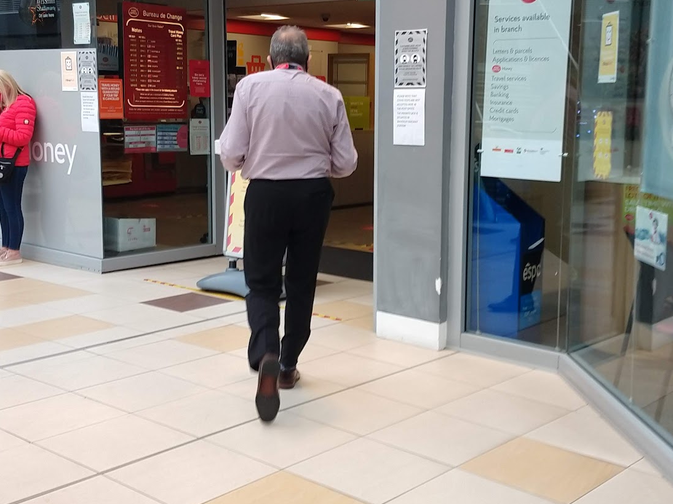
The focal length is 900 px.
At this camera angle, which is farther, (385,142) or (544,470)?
(385,142)

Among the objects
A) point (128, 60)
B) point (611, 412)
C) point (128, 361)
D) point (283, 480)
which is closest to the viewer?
point (283, 480)

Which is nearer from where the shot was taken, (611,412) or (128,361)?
(611,412)

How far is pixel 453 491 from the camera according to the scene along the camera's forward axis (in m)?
3.27

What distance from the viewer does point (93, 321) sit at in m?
5.68

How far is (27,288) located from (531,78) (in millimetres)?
3986

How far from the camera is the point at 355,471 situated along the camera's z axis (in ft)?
11.2

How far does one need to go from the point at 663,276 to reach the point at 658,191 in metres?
0.36

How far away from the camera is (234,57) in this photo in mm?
8611

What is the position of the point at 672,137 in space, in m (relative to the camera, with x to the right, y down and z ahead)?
(1.35, -0.46, 3.59)

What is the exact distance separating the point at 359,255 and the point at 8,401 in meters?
4.39

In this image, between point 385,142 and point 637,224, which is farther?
point 385,142

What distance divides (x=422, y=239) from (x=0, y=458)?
249 cm

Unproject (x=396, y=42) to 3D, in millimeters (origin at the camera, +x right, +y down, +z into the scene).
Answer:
(338, -1183, 5033)

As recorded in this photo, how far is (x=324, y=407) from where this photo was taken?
163 inches

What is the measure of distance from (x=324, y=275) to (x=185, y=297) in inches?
53.8

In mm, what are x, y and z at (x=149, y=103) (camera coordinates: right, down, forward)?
(-1525, -1216, 7354)

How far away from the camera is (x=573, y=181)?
4646 millimetres

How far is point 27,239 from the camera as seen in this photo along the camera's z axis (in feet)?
25.6

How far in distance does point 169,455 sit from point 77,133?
4.25 metres

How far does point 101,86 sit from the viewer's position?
6988mm

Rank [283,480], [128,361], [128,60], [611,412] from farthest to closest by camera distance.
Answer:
1. [128,60]
2. [128,361]
3. [611,412]
4. [283,480]

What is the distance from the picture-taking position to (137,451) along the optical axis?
3602 mm
